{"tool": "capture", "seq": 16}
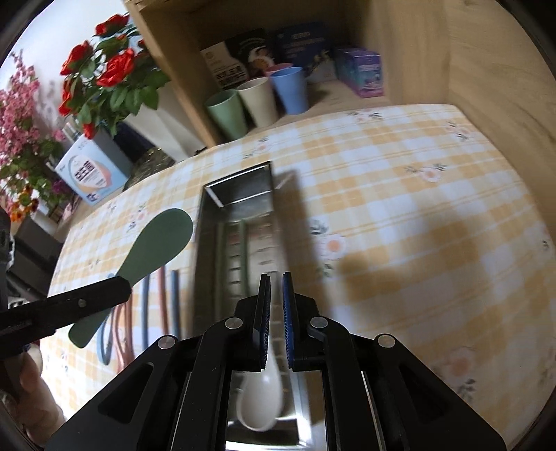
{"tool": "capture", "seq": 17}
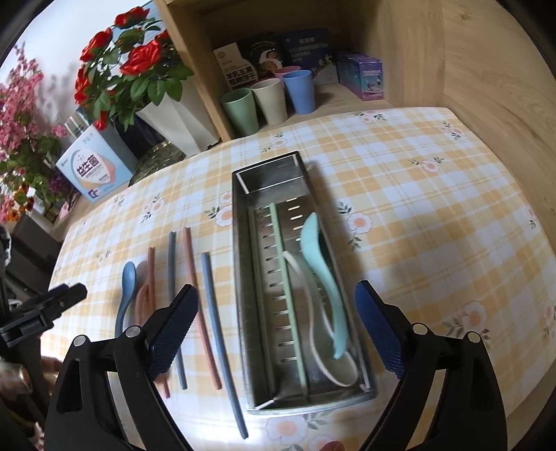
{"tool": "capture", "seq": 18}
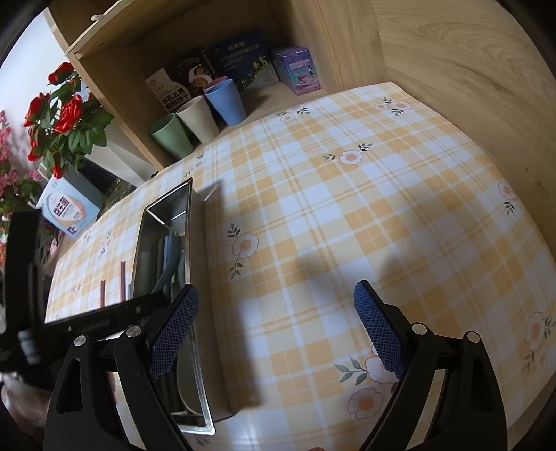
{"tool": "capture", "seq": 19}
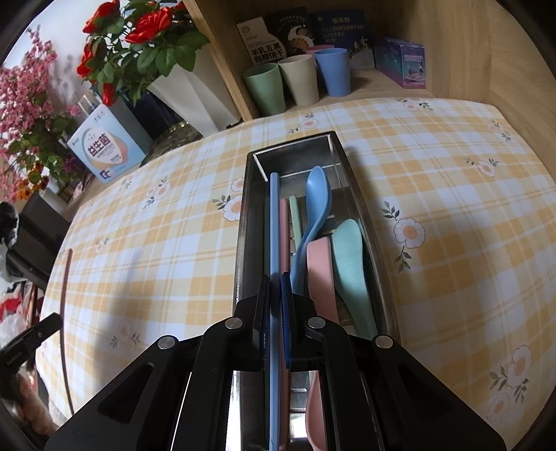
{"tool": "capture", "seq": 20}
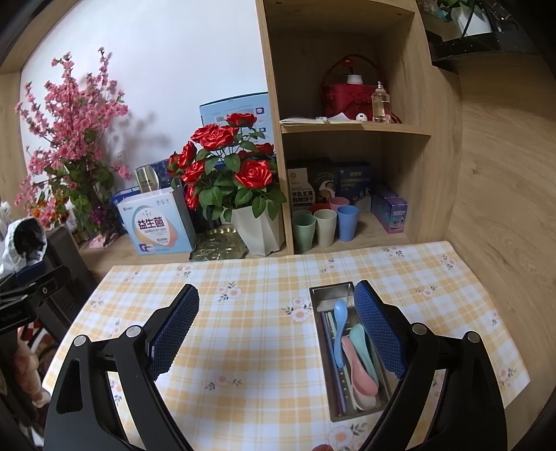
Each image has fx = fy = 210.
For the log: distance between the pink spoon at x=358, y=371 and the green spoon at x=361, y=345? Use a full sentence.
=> A straight line from the pink spoon at x=358, y=371 to the green spoon at x=361, y=345 would be 54 millimeters long.
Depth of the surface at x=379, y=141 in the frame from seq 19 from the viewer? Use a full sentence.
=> The surface at x=379, y=141 in the frame from seq 19 has a depth from the camera of 233 millimeters.
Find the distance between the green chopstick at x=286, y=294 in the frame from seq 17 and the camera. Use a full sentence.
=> The distance between the lens and the green chopstick at x=286, y=294 in the frame from seq 17 is 208 millimeters.
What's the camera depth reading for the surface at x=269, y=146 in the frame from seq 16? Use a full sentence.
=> Looking through the camera, the surface at x=269, y=146 in the frame from seq 16 is about 347 millimeters away.
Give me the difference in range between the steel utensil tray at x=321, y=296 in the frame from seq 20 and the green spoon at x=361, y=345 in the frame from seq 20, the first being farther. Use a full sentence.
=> Taking the green spoon at x=361, y=345 in the frame from seq 20 as the reference, the steel utensil tray at x=321, y=296 in the frame from seq 20 is farther away by 133 millimeters.
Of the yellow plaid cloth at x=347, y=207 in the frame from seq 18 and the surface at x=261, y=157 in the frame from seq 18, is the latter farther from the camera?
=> Yes
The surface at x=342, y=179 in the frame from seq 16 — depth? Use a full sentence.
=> The distance from the camera to the surface at x=342, y=179 in the frame from seq 16 comes out to 255 millimeters.
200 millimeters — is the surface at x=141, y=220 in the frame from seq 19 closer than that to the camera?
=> No
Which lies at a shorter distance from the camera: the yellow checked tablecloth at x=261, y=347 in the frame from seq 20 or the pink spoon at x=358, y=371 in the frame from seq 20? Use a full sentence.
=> Weighing the yellow checked tablecloth at x=261, y=347 in the frame from seq 20 against the pink spoon at x=358, y=371 in the frame from seq 20 for camera distance, the nearer is the pink spoon.
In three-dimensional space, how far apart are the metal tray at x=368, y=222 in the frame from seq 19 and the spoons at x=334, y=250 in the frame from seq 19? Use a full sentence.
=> The distance separating the metal tray at x=368, y=222 in the frame from seq 19 and the spoons at x=334, y=250 in the frame from seq 19 is roughly 31 millimeters.
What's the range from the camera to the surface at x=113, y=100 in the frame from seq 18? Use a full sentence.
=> The camera is separated from the surface at x=113, y=100 in the frame from seq 18 by 273 millimeters.
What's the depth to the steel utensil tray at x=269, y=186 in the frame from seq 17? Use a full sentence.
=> The distance between the lens and the steel utensil tray at x=269, y=186 in the frame from seq 17 is 308 millimeters.
